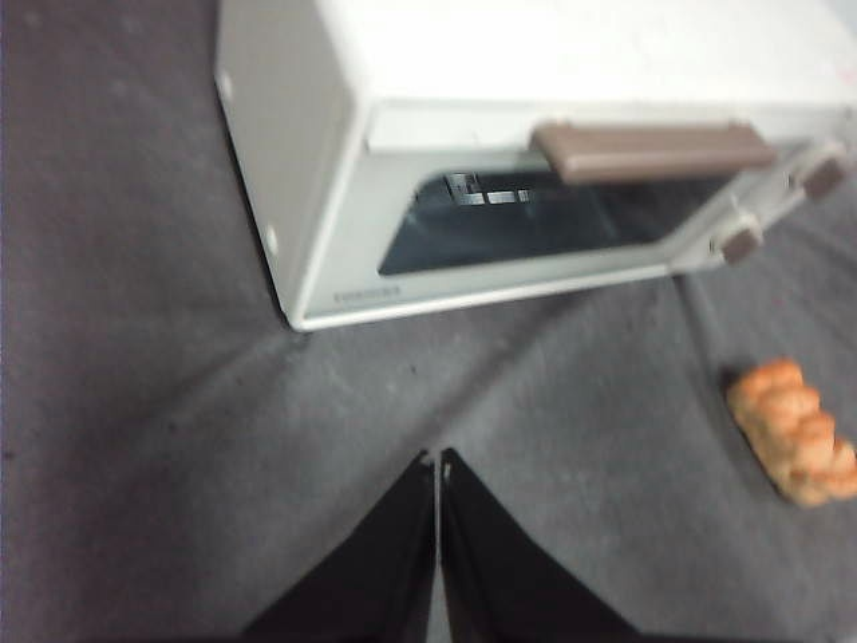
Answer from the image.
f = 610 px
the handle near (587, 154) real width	1.0 inches
